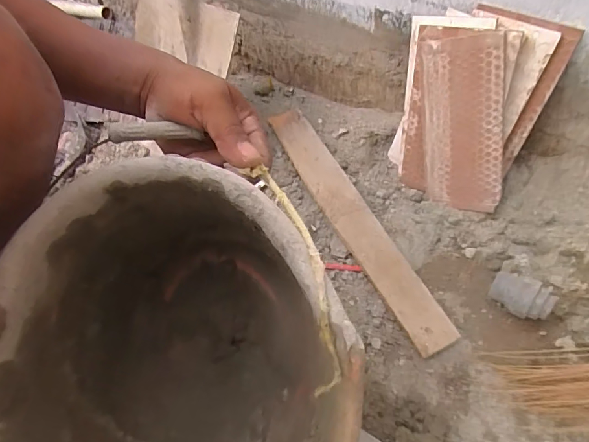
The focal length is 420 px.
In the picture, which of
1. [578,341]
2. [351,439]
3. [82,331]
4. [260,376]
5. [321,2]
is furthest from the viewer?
[321,2]

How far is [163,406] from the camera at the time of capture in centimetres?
42.4

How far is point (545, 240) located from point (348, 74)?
1.354 feet

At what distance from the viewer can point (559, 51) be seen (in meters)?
0.538

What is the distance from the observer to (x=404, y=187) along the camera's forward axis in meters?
0.713

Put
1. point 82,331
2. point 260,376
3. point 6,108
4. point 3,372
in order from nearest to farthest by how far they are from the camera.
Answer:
point 6,108 < point 3,372 < point 82,331 < point 260,376

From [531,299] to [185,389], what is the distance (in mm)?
439

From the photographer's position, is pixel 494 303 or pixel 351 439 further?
pixel 494 303

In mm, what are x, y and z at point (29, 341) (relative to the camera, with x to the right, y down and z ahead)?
(-205, 93, 318)

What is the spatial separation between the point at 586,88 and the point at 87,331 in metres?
0.670

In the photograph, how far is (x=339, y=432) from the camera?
0.272m

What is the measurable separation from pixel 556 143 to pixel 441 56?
0.229 metres

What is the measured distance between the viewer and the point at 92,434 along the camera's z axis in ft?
1.159

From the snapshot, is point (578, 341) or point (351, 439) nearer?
point (351, 439)

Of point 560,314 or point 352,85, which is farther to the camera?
point 352,85

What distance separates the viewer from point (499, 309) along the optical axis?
0.600m

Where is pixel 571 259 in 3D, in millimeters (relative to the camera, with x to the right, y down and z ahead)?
(390, 54, 614)

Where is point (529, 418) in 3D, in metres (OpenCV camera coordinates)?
(0.276, 0.233, 0.511)

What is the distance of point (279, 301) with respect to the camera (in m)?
0.465

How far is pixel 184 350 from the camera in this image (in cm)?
46.2

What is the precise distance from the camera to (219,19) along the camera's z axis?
0.643m

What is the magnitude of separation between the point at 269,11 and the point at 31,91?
1.938ft

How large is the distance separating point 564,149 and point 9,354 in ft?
2.393
